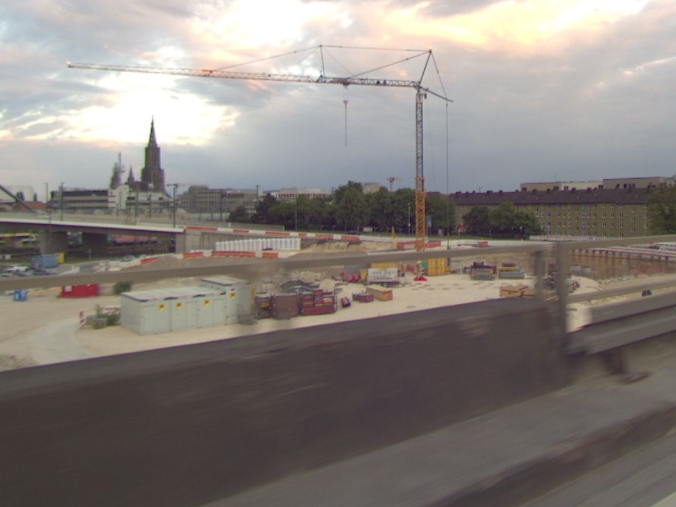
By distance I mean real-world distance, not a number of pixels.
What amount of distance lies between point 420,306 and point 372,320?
10180 millimetres

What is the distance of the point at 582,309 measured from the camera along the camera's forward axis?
190 feet

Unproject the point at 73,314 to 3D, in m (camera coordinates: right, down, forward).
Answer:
(-29.37, 6.41, 75.93)

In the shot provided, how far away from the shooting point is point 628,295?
72527mm

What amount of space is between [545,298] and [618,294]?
1617cm

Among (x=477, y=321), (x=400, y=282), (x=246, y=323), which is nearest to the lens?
(x=477, y=321)

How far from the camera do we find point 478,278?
78.9 metres

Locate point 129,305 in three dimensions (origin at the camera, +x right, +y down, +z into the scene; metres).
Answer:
(-17.65, 4.16, 57.50)

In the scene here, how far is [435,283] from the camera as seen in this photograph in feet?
248

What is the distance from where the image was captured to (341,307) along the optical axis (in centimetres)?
6513

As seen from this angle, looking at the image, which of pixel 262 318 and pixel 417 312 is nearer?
pixel 417 312

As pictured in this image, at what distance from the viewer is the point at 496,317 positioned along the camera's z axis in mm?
51470

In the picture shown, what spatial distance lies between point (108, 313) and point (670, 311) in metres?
55.6

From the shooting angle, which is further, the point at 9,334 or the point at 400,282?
the point at 400,282

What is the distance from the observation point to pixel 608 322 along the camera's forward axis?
51946 millimetres

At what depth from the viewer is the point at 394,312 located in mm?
57120

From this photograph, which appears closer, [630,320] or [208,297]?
[630,320]

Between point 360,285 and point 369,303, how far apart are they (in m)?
10.5

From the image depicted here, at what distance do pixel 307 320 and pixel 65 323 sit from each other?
24.0 metres

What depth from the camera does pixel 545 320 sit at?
52061 mm

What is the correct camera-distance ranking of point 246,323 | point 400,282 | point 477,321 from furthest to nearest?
point 400,282 → point 246,323 → point 477,321

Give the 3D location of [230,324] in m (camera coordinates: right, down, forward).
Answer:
(-9.40, 5.95, 58.96)

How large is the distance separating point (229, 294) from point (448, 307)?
1964cm
